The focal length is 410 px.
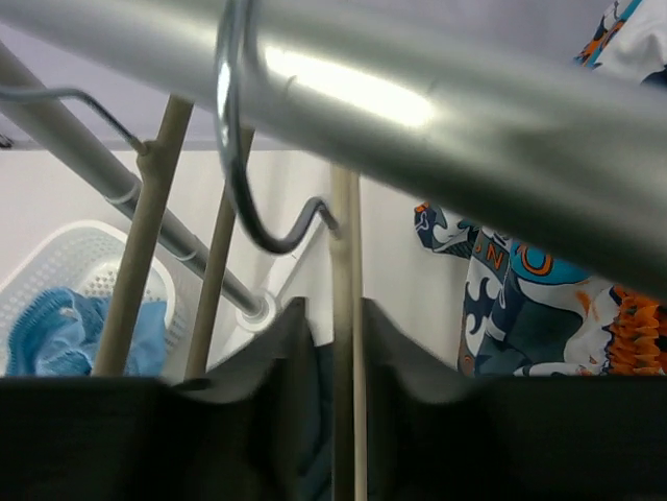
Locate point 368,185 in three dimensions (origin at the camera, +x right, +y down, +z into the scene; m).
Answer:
(0.046, -0.104, 0.611)

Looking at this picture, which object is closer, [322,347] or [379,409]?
[379,409]

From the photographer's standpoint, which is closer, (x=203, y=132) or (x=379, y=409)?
(x=379, y=409)

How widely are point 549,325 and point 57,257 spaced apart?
2.009 feet

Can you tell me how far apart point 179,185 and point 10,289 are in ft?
0.880

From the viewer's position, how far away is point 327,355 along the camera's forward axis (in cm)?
51.1

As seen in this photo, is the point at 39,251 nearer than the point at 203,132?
Yes

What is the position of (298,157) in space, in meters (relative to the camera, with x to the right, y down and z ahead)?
(-0.062, -0.156, 0.649)

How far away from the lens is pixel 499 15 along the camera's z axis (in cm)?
42.7

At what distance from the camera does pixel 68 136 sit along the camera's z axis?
0.181 metres

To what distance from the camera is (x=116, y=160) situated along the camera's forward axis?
213 mm

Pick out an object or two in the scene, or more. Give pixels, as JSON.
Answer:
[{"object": "rail", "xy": [365, 94]}, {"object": "wooden hanger bar", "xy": [348, 313]}]

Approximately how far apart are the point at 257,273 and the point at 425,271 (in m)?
0.233

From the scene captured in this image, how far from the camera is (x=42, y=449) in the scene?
31 mm

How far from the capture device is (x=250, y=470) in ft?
0.204

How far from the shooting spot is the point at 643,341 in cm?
11.4

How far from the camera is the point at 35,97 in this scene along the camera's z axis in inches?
6.29

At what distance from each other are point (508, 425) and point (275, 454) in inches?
2.27
